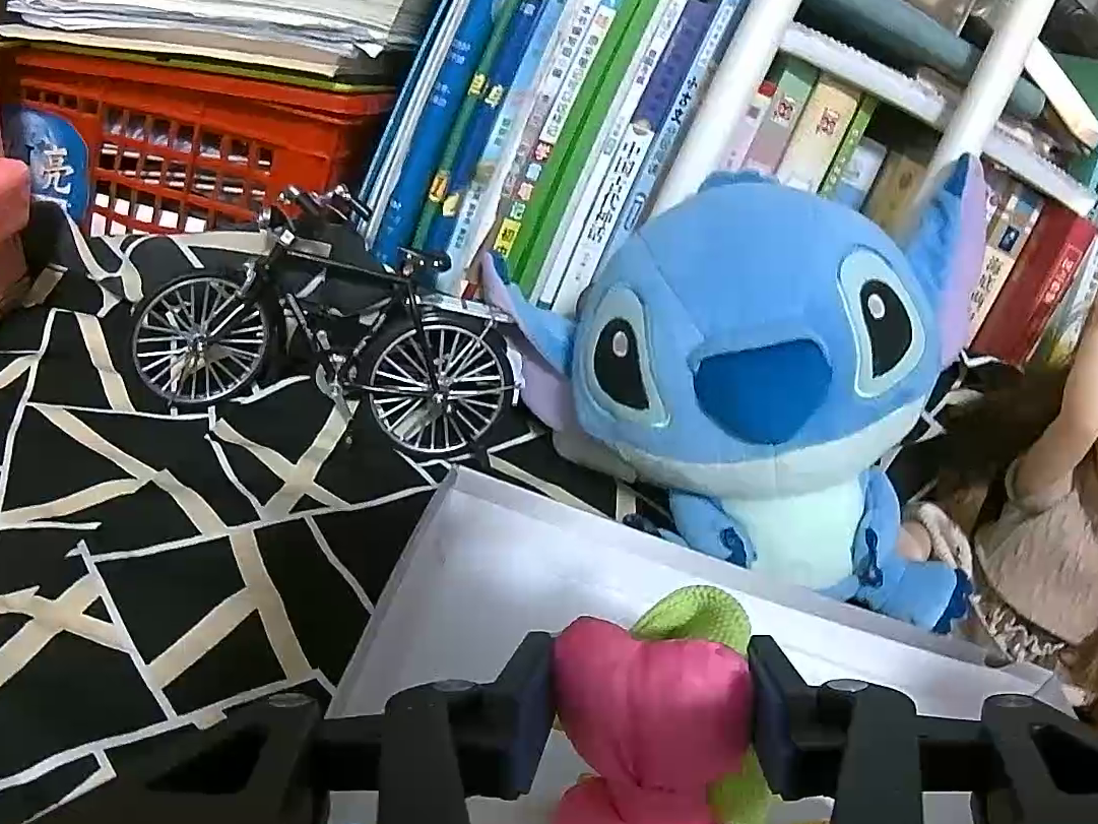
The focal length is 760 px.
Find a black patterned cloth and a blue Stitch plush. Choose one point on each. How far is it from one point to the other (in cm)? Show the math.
Black patterned cloth: at (51, 521), depth: about 20.0 cm
Blue Stitch plush: at (741, 399), depth: about 25.8 cm
Difference in the image plane: about 24.2 cm
Depth difference = 25.8 - 20.0 = 5.8 cm
Distance = sqrt(difference in the image plane^2 + depth difference^2) = sqrt(24.2^2 + 5.8^2) = 24.9 cm
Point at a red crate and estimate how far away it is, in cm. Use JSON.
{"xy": [183, 135], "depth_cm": 27.5}
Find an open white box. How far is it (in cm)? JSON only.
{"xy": [498, 562], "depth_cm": 28.0}
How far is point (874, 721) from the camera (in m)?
0.091
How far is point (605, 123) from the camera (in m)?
0.332
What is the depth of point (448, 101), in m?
0.303
